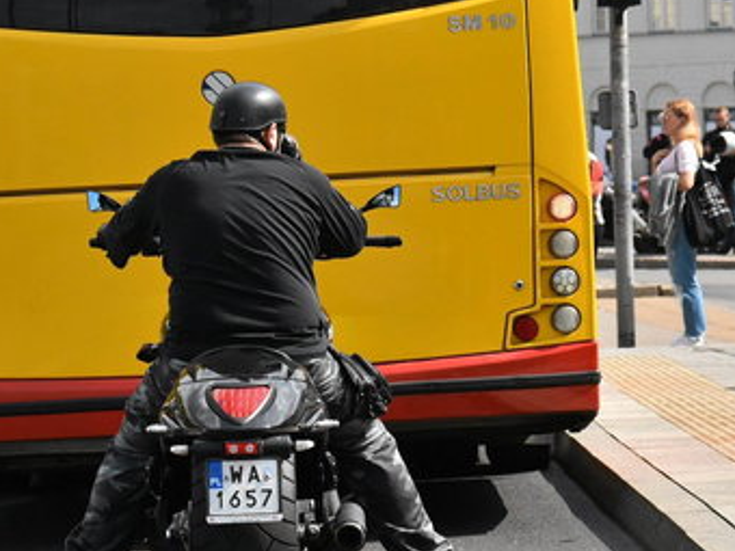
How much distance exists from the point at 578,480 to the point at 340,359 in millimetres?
3855

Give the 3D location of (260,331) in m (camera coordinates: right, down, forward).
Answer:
(-0.32, 0.17, 7.52)

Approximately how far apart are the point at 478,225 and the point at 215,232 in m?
2.20

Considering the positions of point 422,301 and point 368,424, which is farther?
point 422,301

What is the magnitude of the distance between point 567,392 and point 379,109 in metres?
1.30

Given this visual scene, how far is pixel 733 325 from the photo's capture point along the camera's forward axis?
20393 mm

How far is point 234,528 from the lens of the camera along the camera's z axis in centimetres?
735

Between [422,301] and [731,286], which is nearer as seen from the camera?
[422,301]

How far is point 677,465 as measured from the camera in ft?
33.9

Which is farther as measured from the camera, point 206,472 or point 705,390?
point 705,390

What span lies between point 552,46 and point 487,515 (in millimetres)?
2128

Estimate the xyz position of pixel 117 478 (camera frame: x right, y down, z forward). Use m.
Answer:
(-0.79, 0.64, 7.91)

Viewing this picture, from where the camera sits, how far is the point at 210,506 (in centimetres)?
729

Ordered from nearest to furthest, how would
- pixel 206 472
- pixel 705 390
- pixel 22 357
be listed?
1. pixel 206 472
2. pixel 22 357
3. pixel 705 390

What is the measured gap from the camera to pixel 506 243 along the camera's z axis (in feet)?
31.4

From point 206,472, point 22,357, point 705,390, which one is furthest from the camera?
point 705,390

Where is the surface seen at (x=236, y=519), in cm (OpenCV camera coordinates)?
(-38, 71, 732)

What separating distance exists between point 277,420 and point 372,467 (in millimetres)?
728

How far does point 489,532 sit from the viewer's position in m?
10.0

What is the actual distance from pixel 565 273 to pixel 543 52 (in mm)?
851

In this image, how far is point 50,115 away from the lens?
9.47 meters

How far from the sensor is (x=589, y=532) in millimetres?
9894

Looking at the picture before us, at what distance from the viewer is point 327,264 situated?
9534 mm
